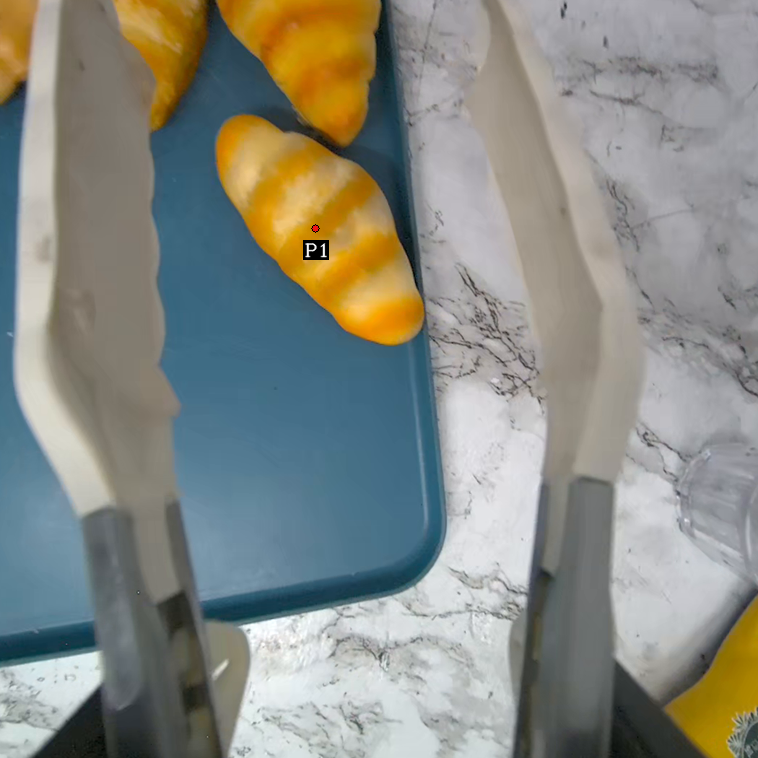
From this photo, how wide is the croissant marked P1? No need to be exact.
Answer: The croissant marked P1: about 0.06 metres.
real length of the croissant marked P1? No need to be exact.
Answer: That's around 0.13 metres.
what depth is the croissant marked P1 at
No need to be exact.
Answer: Depth: 0.23 metres.
